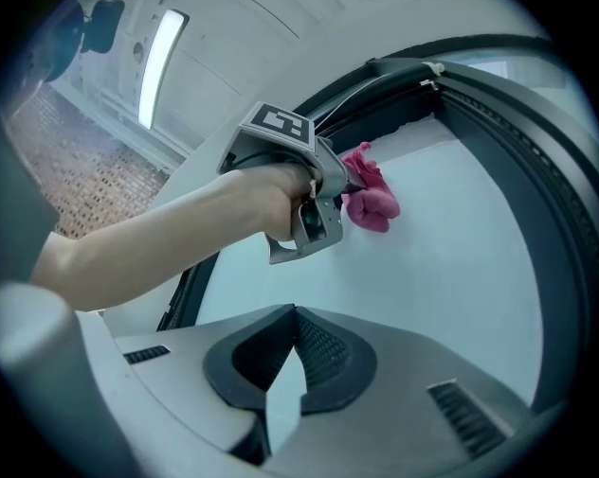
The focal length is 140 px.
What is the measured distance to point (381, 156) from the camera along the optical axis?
0.241m

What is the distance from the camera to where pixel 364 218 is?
0.176m

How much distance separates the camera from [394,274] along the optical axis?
0.146 metres

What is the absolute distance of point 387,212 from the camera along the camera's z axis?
16.5cm

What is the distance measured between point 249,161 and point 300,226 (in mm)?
83

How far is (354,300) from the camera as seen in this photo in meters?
0.161

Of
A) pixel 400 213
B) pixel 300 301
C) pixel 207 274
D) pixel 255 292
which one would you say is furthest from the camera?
pixel 207 274

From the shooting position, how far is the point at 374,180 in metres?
0.191

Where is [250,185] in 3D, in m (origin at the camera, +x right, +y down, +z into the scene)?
(-0.041, -0.044, 0.111)

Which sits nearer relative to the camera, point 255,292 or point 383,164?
point 383,164

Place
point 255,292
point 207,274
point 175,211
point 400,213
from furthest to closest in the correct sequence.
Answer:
point 207,274
point 255,292
point 400,213
point 175,211

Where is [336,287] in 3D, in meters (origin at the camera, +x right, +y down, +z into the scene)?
(0.051, 0.065, 0.185)

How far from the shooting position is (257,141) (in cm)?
10.7

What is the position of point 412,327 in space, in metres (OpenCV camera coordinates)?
(0.112, 0.089, 0.107)

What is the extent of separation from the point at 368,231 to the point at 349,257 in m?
0.047

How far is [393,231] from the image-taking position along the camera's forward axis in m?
0.169

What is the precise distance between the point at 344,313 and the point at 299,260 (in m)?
0.122

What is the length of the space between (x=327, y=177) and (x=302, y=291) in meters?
0.169

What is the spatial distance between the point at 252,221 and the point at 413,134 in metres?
0.349

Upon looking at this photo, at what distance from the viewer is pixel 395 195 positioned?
7.40 inches

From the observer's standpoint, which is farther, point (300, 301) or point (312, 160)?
point (300, 301)

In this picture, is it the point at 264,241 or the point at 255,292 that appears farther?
the point at 264,241

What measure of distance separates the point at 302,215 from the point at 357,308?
125 millimetres
